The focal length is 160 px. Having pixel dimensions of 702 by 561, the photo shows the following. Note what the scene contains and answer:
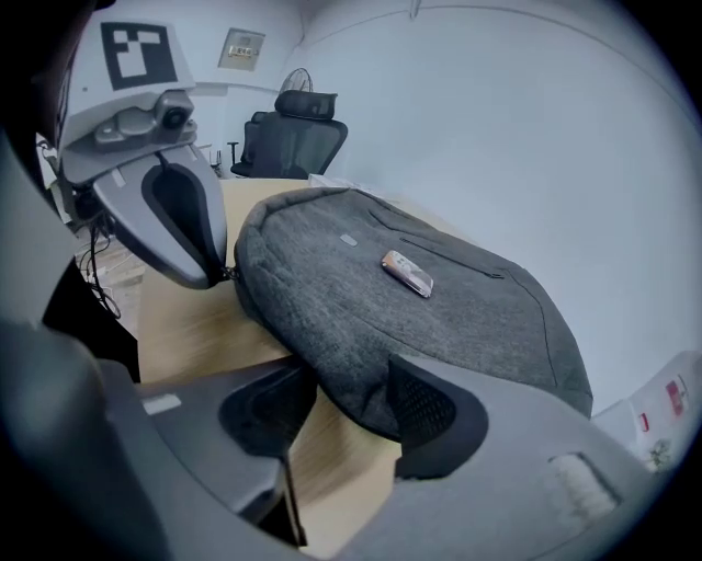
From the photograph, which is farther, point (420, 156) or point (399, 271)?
point (420, 156)

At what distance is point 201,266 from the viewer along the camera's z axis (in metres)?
0.086

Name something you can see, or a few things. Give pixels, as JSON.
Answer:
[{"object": "backpack", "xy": [417, 308]}]

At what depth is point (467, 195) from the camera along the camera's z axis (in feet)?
2.058

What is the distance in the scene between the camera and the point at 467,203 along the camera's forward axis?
0.639 meters

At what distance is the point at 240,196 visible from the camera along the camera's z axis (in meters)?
0.308

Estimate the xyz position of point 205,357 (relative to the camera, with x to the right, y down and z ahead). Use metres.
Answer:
(-0.110, 0.062, 0.094)

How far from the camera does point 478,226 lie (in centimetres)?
63.0

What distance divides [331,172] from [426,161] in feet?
2.755

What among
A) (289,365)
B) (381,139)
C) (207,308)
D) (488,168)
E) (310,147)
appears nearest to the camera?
(289,365)

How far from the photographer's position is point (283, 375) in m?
0.064

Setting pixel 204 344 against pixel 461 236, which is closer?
pixel 204 344

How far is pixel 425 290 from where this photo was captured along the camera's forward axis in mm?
147

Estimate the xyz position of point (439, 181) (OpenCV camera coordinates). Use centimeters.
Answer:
(44.4, -47.8, 70.6)

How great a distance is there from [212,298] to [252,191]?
331 millimetres

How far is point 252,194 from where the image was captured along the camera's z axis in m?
0.330

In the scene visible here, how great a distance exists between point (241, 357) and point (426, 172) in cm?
99.7

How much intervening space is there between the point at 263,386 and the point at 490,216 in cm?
89.1
